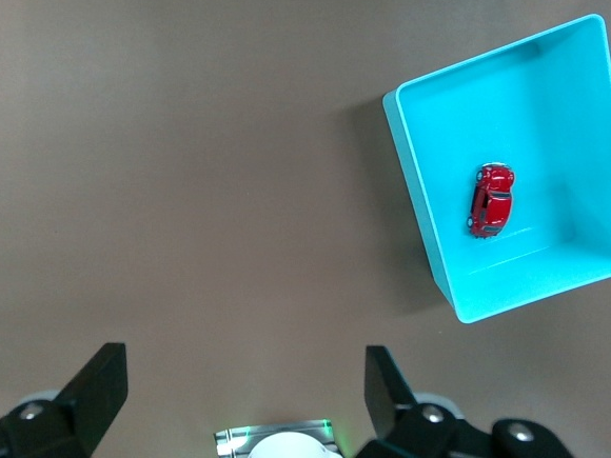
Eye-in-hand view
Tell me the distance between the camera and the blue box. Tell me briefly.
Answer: 51.2 cm or so.
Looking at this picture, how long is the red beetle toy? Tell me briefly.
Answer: Estimated 10.0 cm.
